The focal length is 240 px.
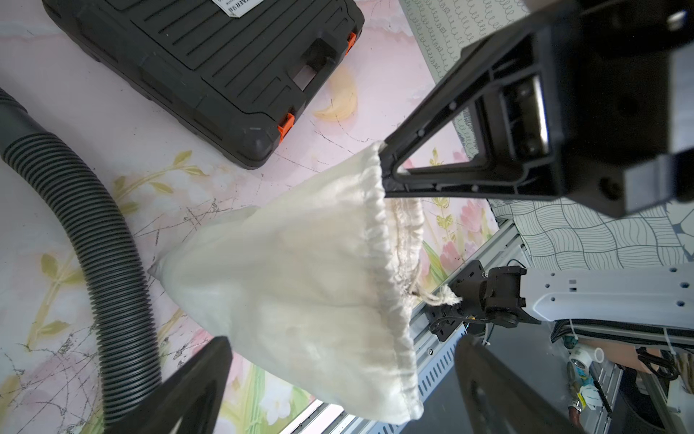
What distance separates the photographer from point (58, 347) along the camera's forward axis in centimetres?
24.7

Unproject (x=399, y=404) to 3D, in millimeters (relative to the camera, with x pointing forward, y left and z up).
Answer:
(112, -26, -83)

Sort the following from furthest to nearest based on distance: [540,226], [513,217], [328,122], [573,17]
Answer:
[513,217] > [540,226] > [328,122] > [573,17]

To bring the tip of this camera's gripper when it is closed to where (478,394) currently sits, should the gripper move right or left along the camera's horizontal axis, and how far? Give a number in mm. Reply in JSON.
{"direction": "right", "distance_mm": 46}

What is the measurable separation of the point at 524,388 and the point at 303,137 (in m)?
0.419

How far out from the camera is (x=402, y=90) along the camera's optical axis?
23.12 inches

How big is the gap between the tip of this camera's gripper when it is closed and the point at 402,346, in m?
0.031

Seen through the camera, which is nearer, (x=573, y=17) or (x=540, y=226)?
(x=573, y=17)

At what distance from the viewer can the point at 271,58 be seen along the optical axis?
1.141 feet

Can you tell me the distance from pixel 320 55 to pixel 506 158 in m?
0.417

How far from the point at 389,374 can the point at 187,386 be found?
82mm

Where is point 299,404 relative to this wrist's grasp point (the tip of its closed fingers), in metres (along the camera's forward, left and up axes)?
(0.244, 0.060, -0.201)

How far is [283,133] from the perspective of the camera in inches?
13.76

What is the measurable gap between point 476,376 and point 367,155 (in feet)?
0.297

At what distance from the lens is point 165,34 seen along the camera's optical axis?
0.287m

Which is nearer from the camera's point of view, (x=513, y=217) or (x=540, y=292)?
(x=540, y=292)

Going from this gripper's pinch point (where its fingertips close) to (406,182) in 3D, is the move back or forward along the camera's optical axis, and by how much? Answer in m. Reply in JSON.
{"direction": "forward", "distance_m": 0.023}

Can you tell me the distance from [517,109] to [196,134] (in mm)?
384

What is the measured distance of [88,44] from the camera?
277mm

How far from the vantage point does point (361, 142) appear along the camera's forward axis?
0.493 meters

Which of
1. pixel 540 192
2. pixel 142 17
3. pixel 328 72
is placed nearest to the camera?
pixel 540 192

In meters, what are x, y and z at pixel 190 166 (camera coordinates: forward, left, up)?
(0.340, 0.212, 0.059)

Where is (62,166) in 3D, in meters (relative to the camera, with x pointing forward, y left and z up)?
(0.250, 0.288, 0.043)

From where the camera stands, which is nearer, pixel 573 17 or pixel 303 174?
pixel 573 17

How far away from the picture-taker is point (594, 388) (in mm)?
657

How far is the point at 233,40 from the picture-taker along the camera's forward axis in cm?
32.6

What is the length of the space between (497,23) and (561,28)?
66.7cm
